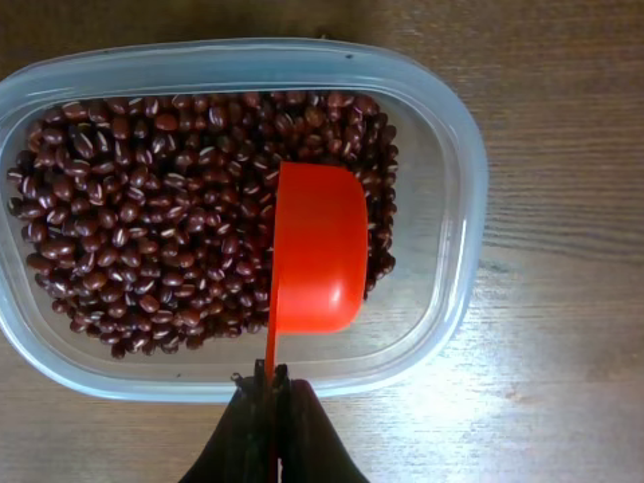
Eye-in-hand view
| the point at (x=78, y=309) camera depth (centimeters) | 15.0 |
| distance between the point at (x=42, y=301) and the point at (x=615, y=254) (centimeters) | 26.4 |
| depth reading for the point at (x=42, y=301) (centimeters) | 14.9 |
